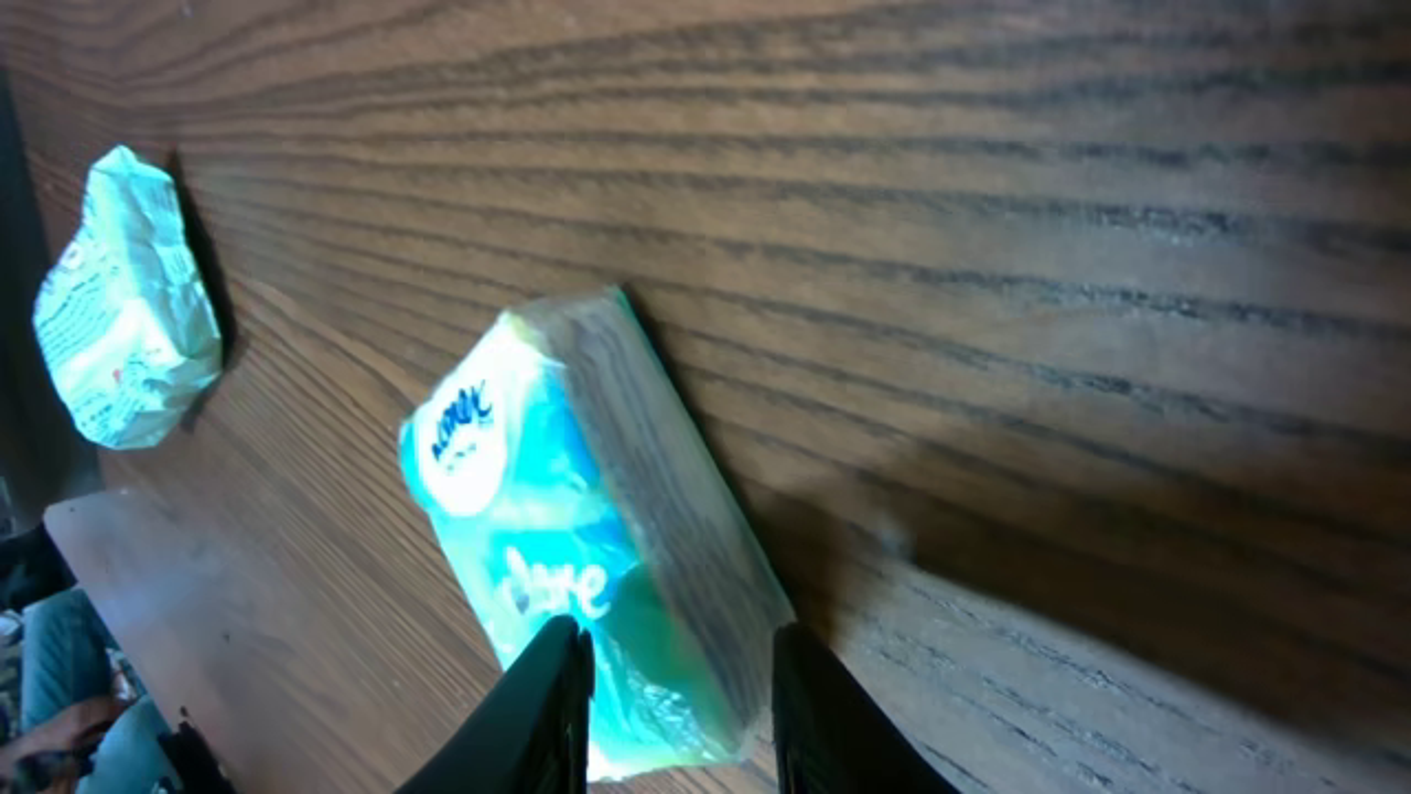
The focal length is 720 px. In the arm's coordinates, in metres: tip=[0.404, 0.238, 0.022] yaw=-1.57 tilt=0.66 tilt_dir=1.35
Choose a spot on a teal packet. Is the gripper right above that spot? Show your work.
Teal packet: at (565, 484)
Going straight down, the gripper lands at: (732, 627)
Offset right in the picture ≈ -0.024 m
Offset up in the picture ≈ 0.018 m
Picture right, in the arm's axes = (cos(yaw), sin(yaw)) = (cos(-1.57), sin(-1.57)) = (0.001, -1.000)
Picture up, in the arm's axes = (-sin(yaw), cos(yaw)) = (1.000, 0.001)
Move = offset right × picture right + offset up × picture up = -0.024 × (0.001, -1.000) + 0.018 × (1.000, 0.001) = (0.018, 0.024) m
Target = tip + move = (0.404, 0.238) + (0.018, 0.024) = (0.422, 0.262) m
Length of the move = √(0.018² + 0.024²) = 0.030 m
Lined up (within 0.02 m)? 0.030 ≥ 0.02, so no
